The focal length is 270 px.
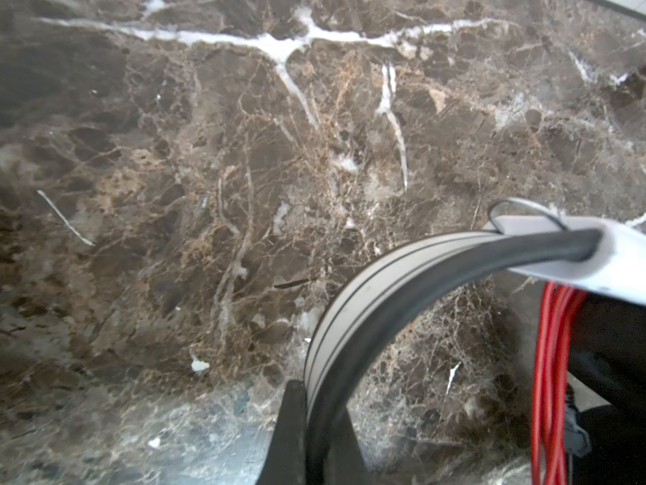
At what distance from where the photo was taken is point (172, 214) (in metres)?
0.117

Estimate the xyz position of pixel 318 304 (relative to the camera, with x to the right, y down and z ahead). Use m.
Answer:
(-0.003, 0.029, 0.136)

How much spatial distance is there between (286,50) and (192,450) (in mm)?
183

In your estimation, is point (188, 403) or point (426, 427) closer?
point (188, 403)

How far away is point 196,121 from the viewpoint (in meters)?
0.124

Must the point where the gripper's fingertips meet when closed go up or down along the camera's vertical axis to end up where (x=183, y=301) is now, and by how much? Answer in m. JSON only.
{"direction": "up", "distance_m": 0.027}

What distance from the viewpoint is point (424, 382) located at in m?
0.152

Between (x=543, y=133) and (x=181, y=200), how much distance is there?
0.813ft

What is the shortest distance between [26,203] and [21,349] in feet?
0.170

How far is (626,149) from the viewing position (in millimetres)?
240

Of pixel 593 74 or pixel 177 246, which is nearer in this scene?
pixel 177 246

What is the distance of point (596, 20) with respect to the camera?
24.4 cm

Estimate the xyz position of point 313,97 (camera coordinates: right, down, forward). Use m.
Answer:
(-0.005, -0.073, 0.146)

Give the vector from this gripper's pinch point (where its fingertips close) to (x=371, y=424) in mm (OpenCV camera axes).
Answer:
(29, 35, 45)

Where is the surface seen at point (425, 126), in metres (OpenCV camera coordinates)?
(0.062, -0.067, 0.170)

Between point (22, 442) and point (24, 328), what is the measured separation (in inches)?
1.49

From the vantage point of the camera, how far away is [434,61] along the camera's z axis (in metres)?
0.178

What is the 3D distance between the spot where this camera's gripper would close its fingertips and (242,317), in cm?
4.7

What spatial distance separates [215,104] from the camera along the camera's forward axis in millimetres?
128

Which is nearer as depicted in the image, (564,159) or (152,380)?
(152,380)

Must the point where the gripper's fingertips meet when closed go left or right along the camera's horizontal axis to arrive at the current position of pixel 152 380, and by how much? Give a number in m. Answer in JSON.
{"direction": "left", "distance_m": 0.065}

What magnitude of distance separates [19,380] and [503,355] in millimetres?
236

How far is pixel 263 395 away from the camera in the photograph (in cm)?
12.3

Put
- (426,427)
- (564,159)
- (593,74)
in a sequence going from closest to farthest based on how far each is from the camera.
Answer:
(426,427) < (564,159) < (593,74)

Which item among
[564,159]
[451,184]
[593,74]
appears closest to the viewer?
[451,184]

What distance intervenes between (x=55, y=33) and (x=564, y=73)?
32.4cm

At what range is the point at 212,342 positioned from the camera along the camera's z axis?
0.386 feet
